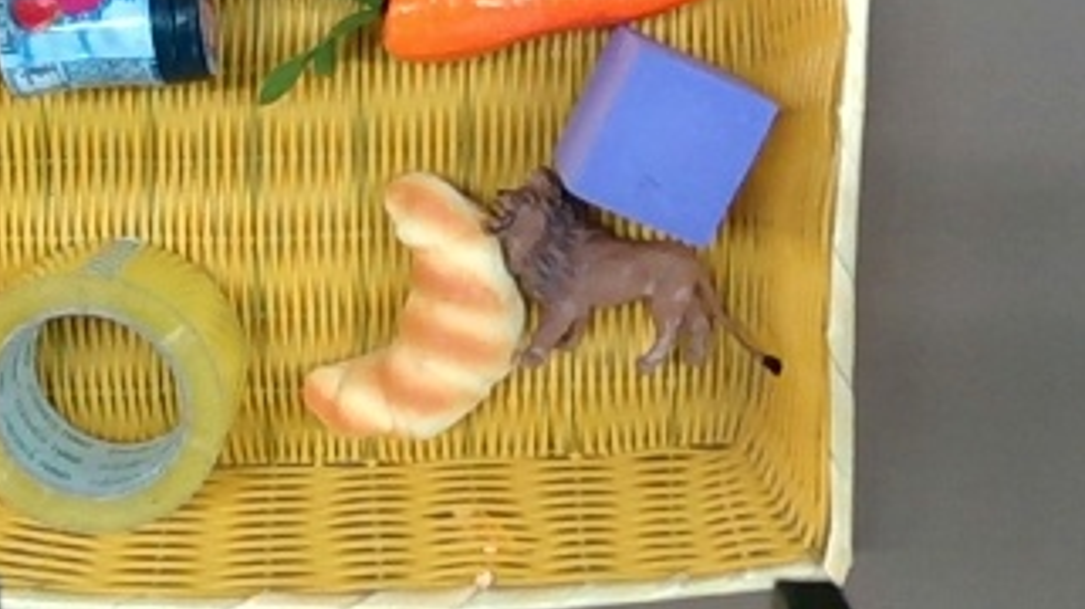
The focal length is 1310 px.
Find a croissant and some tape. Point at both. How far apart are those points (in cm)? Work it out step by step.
Croissant: at (464, 312), depth ≈ 53.0 cm
Tape: at (76, 482), depth ≈ 53.8 cm
Gap in the image plane ≈ 17.5 cm
Depth gap = 53.8 - 53.0 = 0.8 cm
Distance = sqrt(gap in the image plane^2 + depth gap^2) = sqrt(17.5^2 + 0.8^2) = 17.5 cm
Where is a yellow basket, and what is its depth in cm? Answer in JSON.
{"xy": [599, 482], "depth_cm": 56.1}
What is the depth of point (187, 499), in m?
0.57
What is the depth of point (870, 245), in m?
0.56
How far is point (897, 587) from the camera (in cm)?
58.7
